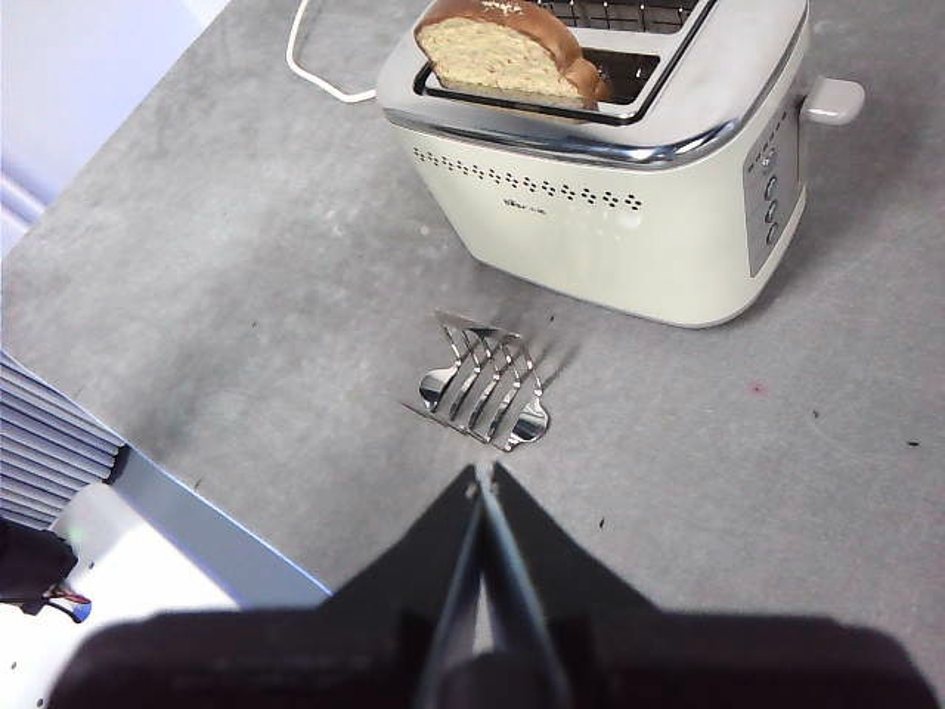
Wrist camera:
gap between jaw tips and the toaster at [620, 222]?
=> 28.8 centimeters.
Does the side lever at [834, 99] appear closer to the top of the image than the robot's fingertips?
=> Yes.
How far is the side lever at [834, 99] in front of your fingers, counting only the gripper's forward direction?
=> 27.7 centimeters.
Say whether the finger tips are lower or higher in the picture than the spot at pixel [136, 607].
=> Higher.
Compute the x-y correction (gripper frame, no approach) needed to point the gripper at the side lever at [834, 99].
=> Right 18.6 centimeters, then up 6.9 centimeters.
